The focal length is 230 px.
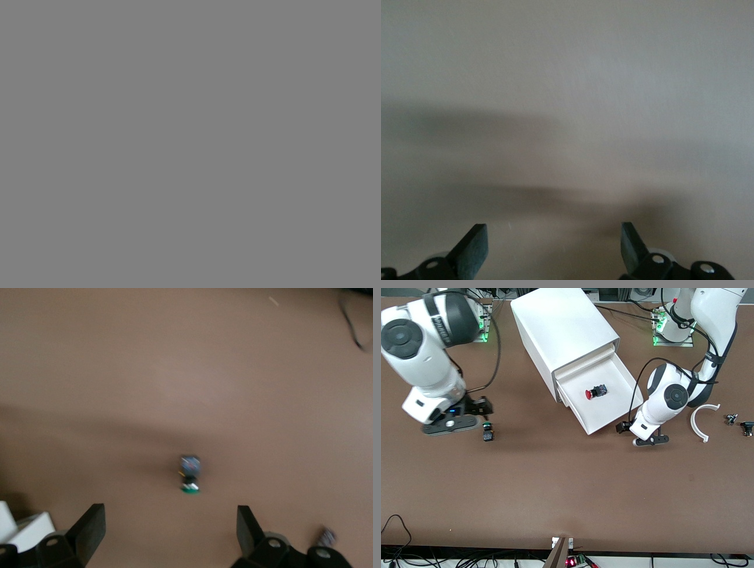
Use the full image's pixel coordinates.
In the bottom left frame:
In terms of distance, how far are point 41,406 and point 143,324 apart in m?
0.272

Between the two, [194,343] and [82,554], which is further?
[194,343]

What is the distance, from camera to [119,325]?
18.03 inches

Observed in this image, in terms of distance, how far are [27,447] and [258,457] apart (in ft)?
1.651

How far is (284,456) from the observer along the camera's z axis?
517 millimetres

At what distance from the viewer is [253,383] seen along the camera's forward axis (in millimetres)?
491

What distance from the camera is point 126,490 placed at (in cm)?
50.1

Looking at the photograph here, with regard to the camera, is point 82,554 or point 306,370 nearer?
point 82,554

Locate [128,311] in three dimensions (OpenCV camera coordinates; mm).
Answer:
(-121, -239, 456)

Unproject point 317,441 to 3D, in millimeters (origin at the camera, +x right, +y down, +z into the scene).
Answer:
(299, 28, 518)

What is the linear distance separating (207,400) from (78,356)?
0.924ft

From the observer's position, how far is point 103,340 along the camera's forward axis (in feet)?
1.508

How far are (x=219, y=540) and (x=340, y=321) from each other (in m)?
0.562

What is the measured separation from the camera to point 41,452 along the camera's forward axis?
478 mm

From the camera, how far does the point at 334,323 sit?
48.7 centimetres

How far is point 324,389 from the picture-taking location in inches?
19.82

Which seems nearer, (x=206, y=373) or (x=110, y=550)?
(x=206, y=373)

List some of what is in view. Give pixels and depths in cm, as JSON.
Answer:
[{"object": "green button", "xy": [190, 479], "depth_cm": 48.0}]
